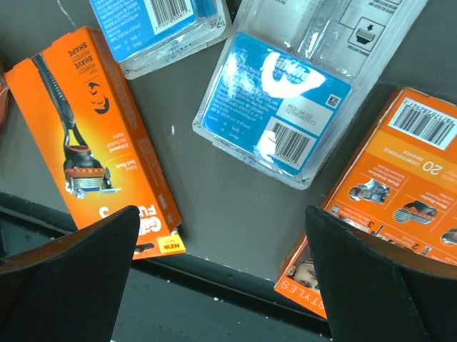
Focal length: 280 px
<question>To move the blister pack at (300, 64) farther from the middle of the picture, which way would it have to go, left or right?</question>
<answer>Right.</answer>
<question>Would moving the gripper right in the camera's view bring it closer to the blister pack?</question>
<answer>Yes.</answer>
